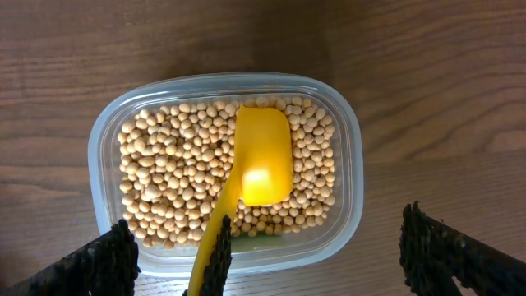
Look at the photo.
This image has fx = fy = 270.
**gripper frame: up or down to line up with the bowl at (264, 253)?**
down

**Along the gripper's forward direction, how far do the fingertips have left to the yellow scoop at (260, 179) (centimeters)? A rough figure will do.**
6 centimeters

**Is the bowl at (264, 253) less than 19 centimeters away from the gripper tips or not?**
yes

